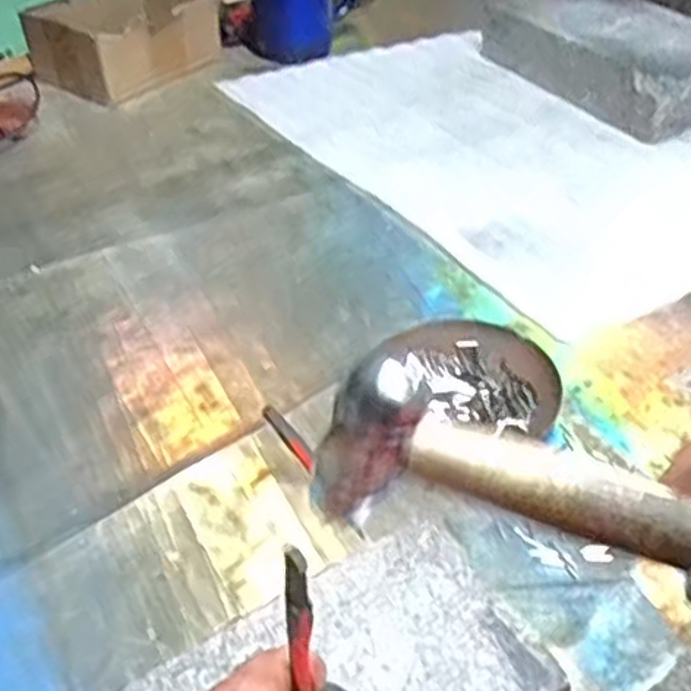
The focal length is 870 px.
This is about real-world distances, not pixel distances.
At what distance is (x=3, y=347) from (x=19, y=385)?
4.1 cm

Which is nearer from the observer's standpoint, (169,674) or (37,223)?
(169,674)

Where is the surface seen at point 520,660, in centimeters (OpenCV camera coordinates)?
(6.5, 11.8, 32.1)

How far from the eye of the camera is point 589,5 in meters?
0.89

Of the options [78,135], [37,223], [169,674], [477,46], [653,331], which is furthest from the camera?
[477,46]

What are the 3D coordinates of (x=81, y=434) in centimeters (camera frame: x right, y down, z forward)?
(-15.1, 5.1, 50.3)

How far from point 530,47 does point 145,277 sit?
1.557 feet

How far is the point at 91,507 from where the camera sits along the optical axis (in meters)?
0.46

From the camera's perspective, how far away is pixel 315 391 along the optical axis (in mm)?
523

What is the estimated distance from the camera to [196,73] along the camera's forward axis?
2.903ft

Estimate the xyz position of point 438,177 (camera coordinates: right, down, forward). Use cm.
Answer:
(7.7, -13.9, 71.6)

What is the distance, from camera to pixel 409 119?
81.4 cm

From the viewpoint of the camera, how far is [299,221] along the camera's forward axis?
2.226 feet

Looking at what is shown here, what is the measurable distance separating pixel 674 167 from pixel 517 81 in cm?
19.1

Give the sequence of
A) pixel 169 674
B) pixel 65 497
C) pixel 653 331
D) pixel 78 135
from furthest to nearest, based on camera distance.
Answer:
pixel 78 135
pixel 653 331
pixel 65 497
pixel 169 674

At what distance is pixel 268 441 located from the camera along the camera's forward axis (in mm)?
491

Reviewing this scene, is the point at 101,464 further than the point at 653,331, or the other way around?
the point at 653,331

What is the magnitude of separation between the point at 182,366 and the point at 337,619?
0.803 feet

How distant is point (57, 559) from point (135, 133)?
1.517 ft

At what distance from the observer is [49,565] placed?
1.426 ft

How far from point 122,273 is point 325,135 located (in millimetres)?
261

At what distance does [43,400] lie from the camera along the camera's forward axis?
1.731 ft

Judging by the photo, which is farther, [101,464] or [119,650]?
[101,464]
